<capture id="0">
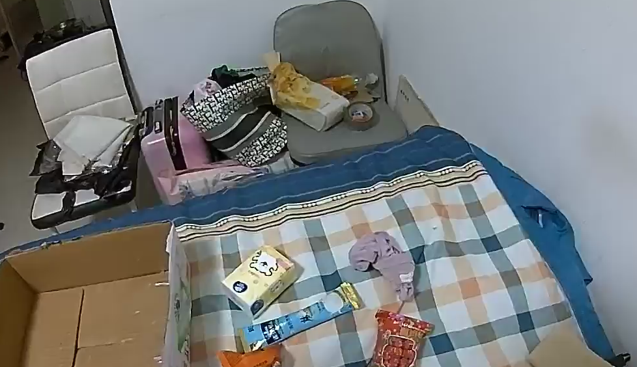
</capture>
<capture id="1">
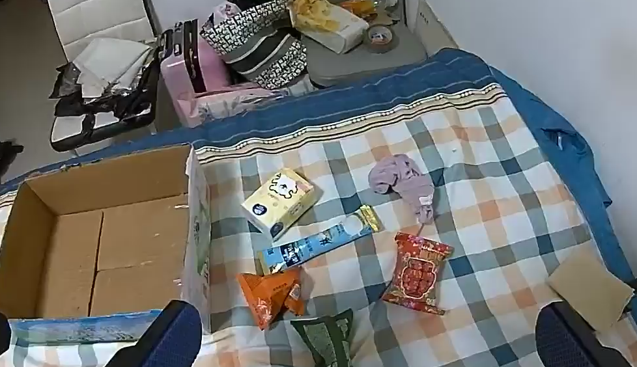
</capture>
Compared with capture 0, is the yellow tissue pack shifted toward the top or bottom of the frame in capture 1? top
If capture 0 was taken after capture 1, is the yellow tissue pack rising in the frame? no
